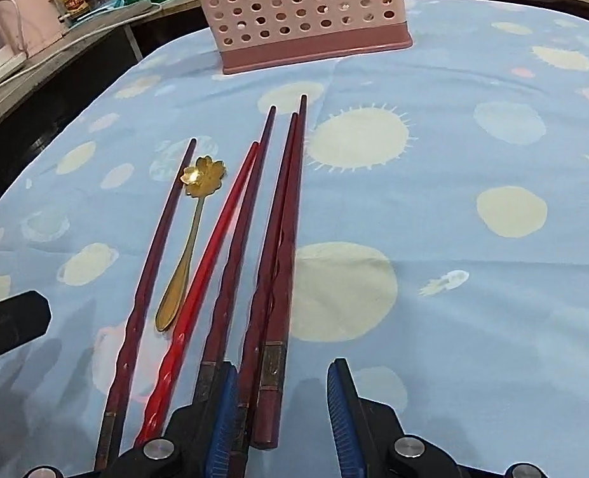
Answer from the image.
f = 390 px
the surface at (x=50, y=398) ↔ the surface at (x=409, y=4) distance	55 cm
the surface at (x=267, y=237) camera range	19 cm
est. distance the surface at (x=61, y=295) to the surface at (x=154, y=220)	7 cm
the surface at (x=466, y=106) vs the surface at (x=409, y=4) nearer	the surface at (x=466, y=106)
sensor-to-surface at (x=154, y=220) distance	22 cm
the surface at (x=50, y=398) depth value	15 cm
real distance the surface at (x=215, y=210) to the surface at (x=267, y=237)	4 cm
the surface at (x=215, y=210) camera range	21 cm
